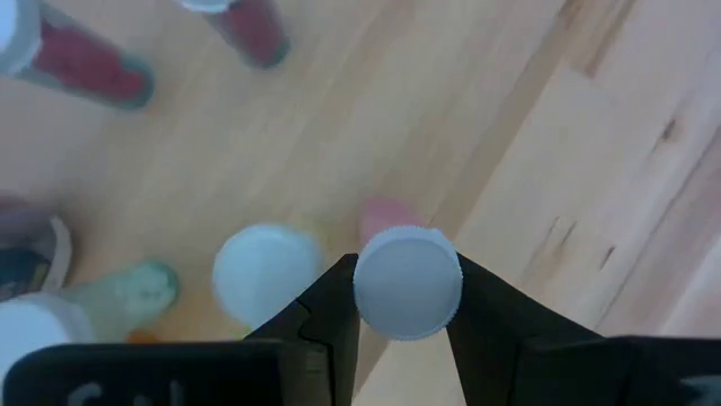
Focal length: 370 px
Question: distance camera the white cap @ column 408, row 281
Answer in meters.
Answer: 0.083m

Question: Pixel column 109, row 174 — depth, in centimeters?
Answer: 14.6cm

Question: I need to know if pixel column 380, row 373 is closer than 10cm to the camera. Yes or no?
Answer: no

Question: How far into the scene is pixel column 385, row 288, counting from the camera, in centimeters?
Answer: 8.3cm

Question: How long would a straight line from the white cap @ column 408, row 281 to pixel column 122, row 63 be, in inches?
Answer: 5.0in

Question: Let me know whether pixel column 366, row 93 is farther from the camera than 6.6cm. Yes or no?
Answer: yes

